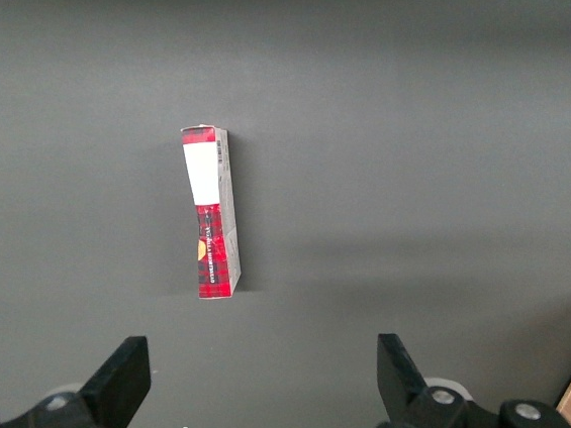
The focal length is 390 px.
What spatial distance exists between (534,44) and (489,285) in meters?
0.323

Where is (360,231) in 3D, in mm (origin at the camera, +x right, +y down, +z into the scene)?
(103, 24, 540)

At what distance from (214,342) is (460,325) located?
0.359 m

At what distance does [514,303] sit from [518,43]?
1.155 feet

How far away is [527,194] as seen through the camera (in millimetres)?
527

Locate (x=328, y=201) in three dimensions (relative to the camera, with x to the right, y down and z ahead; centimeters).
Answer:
(5.9, -1.7, 53.2)

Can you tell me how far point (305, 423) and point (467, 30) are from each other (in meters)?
0.601

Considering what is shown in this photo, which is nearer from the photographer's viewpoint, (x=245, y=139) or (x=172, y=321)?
(x=245, y=139)

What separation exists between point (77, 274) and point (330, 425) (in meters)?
0.441

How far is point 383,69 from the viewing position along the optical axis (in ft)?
1.635

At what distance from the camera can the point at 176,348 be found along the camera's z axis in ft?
1.890

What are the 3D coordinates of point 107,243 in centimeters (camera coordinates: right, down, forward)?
(-24.8, 4.1, 54.6)

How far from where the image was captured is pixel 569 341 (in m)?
0.571

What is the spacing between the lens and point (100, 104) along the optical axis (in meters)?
0.510

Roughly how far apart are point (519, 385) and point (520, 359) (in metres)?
0.049

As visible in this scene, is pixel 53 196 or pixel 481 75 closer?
pixel 481 75

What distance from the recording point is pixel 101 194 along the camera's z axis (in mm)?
532

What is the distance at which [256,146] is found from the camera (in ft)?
1.701

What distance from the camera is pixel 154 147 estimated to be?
519 millimetres

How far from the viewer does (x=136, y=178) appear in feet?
1.731
